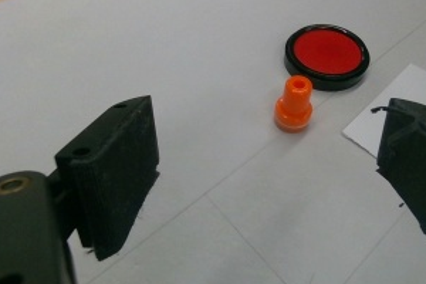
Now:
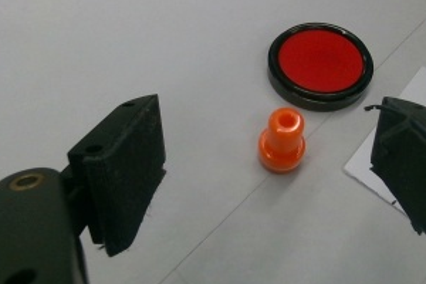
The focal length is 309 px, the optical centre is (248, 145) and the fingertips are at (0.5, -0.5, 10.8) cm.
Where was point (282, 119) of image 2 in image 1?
[295, 83]
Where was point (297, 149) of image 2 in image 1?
[306, 111]
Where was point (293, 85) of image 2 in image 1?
[304, 68]
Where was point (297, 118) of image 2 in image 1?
[307, 84]
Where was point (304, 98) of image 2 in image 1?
[313, 78]
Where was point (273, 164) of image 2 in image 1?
[285, 121]
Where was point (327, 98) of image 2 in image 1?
[331, 79]
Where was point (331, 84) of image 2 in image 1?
[335, 69]
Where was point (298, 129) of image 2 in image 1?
[308, 92]
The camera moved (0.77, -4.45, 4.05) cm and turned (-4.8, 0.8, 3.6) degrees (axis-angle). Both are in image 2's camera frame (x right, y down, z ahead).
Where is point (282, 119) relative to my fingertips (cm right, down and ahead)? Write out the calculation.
Match in image 1: (295, 83)
Lens distortion: small
Without the rotation = (295, 83) rotated by (4.8, -0.8, -3.6) degrees = (287, 53)
Shift in y = 53 - 119 = -66 px
Pixels from centre = 53 - 145 = -92 px
Depth = (focal length × move down - pixels from centre × move ahead) / shift = (309 × (-4.45) - (-92) × 4.05) / (-66) = (-1375.05 - (-372.6)) / (-66) = -1002.45 / (-66) = 15.2 cm
Right of the camera = (x - centre x) × depth / focal length = (282 - 248) × 15.2 / 309 = 1.7 cm
Down from the camera = (y - centre y) × depth / focal length = (119 - 145) × 15.2 / 309 = -1.3 cm
Offset = (right, down, depth) - fingertips = (1.7, -1.3, 15.2) - (0.5, -0.5, 10.8) = (1.2, -0.8, 4.4) cm
If I closed now, would that point be between the fingertips? no
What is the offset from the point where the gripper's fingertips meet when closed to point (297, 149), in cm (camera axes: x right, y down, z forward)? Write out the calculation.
Match in image 1: (306, 111)
Lens distortion: small
Without the rotation = (306, 111) rotated by (4.8, -0.8, -3.6) degrees = (299, 81)
Shift in y = 81 - 149 = -68 px
Pixels from centre = 81 - 145 = -64 px
Depth = (focal length × move down - pixels from centre × move ahead) / shift = (309 × (-4.45) - (-64) × 4.05) / (-68) = (-1375.05 - (-259.2)) / (-68) = -1115.85 / (-68) = 16.4 cm
Right of the camera = (x - centre x) × depth / focal length = (297 - 248) × 16.4 / 309 = 2.6 cm
Down from the camera = (y - centre y) × depth / focal length = (149 - 145) × 16.4 / 309 = 0.2 cm
Offset = (right, down, depth) - fingertips = (2.6, 0.2, 16.4) - (0.5, -0.5, 10.8) = (2.1, 0.7, 5.6) cm
If I closed now, would that point be between the fingertips? no
